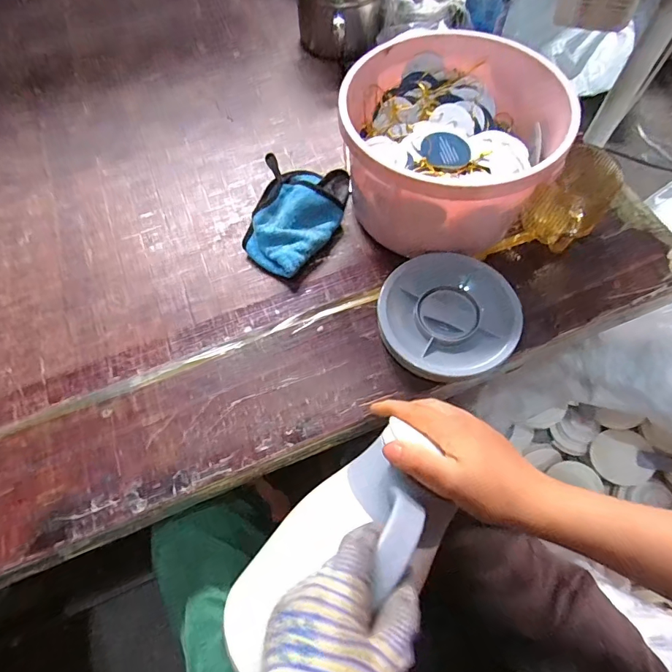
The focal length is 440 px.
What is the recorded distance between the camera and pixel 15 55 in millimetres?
688

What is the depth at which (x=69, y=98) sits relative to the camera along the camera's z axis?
0.652m

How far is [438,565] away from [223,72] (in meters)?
0.720

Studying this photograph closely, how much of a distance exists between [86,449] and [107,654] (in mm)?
723

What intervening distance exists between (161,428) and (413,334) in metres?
0.261

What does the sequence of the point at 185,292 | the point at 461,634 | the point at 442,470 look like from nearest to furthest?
the point at 442,470, the point at 461,634, the point at 185,292

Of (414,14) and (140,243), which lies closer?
(140,243)

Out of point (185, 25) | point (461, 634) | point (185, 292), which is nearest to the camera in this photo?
point (461, 634)

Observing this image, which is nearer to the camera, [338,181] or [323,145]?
[338,181]

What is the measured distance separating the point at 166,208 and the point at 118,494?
33.6cm

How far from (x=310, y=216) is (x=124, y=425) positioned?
29.4 cm

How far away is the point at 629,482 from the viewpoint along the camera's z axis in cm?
69.0

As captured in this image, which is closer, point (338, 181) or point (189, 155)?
point (338, 181)

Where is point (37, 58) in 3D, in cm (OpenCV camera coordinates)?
(-46.2, -43.0, 68.6)

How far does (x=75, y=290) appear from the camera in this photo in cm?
50.1

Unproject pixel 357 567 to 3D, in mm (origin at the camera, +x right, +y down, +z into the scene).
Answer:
(13, 141, 270)

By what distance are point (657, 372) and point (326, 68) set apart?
2.036 ft

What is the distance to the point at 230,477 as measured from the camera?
1.355ft

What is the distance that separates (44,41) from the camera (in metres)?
0.702

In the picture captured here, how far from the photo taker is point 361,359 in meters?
0.456

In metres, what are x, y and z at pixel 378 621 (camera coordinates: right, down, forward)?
(0.026, 0.175, 0.271)

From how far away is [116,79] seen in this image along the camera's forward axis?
2.198ft

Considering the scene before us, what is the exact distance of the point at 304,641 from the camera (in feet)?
0.823
